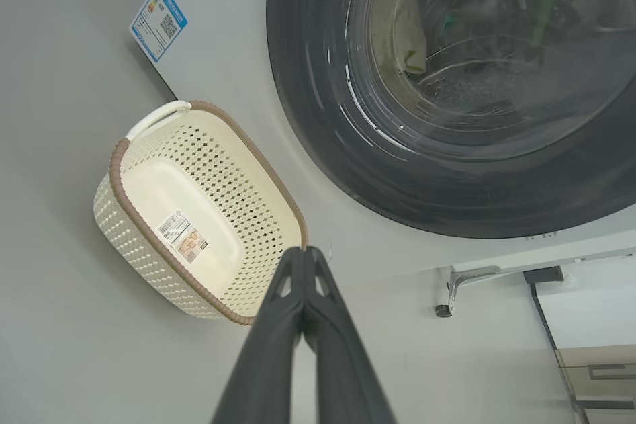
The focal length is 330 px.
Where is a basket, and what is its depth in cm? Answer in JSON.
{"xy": [201, 222], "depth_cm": 57.8}
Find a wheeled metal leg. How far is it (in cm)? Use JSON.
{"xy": [458, 277], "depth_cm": 133.4}
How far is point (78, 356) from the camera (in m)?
0.40
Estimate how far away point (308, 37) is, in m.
0.40
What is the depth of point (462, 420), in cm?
113.8
